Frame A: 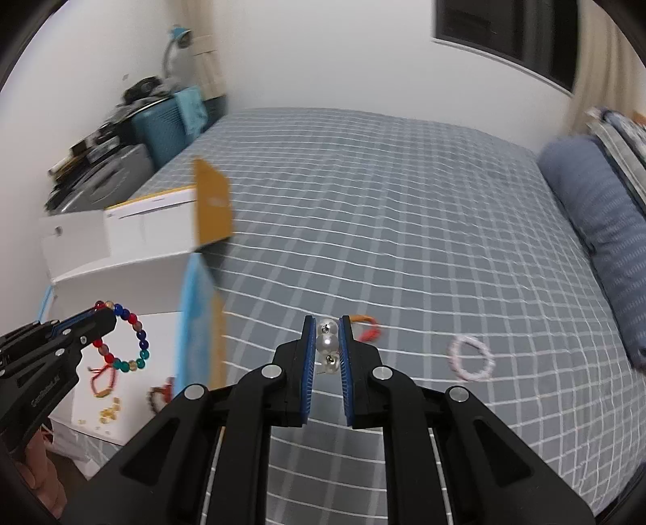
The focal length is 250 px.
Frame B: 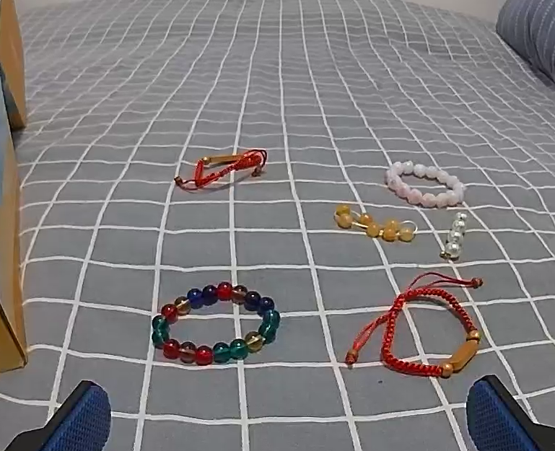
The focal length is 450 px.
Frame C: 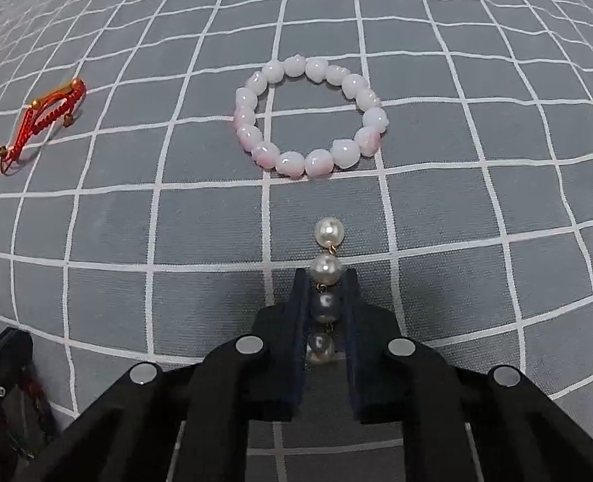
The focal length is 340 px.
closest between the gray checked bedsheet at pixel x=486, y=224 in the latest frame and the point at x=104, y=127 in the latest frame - The gray checked bedsheet at pixel x=486, y=224 in the latest frame.
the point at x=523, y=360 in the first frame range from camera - 27 cm.
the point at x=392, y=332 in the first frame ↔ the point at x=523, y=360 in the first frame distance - 22 cm.
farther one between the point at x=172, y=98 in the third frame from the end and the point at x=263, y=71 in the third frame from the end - The point at x=263, y=71 in the third frame from the end.
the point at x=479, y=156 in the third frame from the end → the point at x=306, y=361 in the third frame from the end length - 93 cm.
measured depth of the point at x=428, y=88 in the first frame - 77 cm.
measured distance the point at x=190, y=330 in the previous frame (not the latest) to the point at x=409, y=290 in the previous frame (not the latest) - 13 cm.
